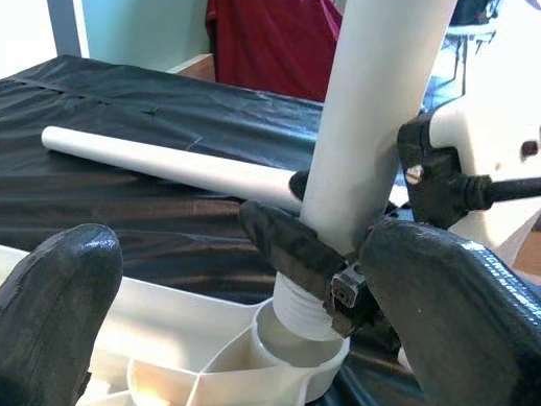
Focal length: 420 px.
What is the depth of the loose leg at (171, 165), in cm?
46.1
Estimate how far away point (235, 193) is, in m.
0.431
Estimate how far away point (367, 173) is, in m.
0.175
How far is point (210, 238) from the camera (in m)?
0.377
